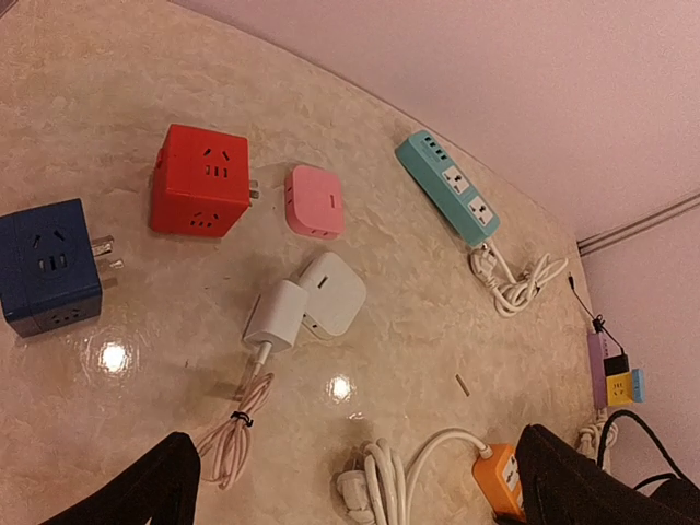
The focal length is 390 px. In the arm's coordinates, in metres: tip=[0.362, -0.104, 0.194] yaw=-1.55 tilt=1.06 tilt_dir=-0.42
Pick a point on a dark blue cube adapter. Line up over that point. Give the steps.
Dark blue cube adapter: at (49, 278)
Going straight down, the gripper lands at: (204, 440)
Offset right in the picture ≈ -0.103 m
Offset up in the picture ≈ 0.069 m
Picture right, in the arm's axes = (cos(yaw), sin(yaw)) = (cos(-1.55), sin(-1.55)) = (0.021, -1.000)
Picture up, in the arm's axes = (-sin(yaw), cos(yaw)) = (1.000, 0.021)
Move = offset right × picture right + offset up × picture up = -0.103 × (0.021, -1.000) + 0.069 × (1.000, 0.021) = (0.067, 0.104) m
Target = tip + move = (0.362, -0.104) + (0.067, 0.104) = (0.429, 0.000) m
Length of the move = √(0.067² + 0.104²) = 0.124 m
Lined up before the move (within 0.02 m)? 0.124 ≥ 0.02, so no
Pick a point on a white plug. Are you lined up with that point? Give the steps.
White plug: at (336, 290)
Going straight down, the gripper lands at: (204, 440)
Offset right in the picture ≈ 0.108 m
Offset up in the picture ≈ 0.127 m
Picture right, in the arm's axes = (cos(yaw), sin(yaw)) = (cos(-1.55), sin(-1.55)) = (0.021, -1.000)
Picture up, in the arm's axes = (-sin(yaw), cos(yaw)) = (1.000, 0.021)
Move = offset right × picture right + offset up × picture up = 0.108 × (0.021, -1.000) + 0.127 × (1.000, 0.021) = (0.129, -0.105) m
Target = tip + move = (0.362, -0.104) + (0.129, -0.105) = (0.491, -0.209) m
Length of the move = √(0.129² + (-0.105)²) = 0.166 m
Lined up (within 0.02 m)? 0.166 ≥ 0.02, so no
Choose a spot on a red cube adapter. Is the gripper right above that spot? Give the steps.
Red cube adapter: at (200, 194)
Going straight down, the gripper lands at: (204, 440)
Offset right in the picture ≈ -0.027 m
Offset up in the picture ≈ 0.147 m
Picture right, in the arm's axes = (cos(yaw), sin(yaw)) = (cos(-1.55), sin(-1.55)) = (0.021, -1.000)
Picture up, in the arm's axes = (-sin(yaw), cos(yaw)) = (1.000, 0.021)
Move = offset right × picture right + offset up × picture up = -0.027 × (0.021, -1.000) + 0.147 × (1.000, 0.021) = (0.146, 0.030) m
Target = tip + move = (0.362, -0.104) + (0.146, 0.030) = (0.508, -0.074) m
Length of the move = √(0.146² + 0.030²) = 0.149 m
Lined up (within 0.02 m)? 0.149 ≥ 0.02, so no
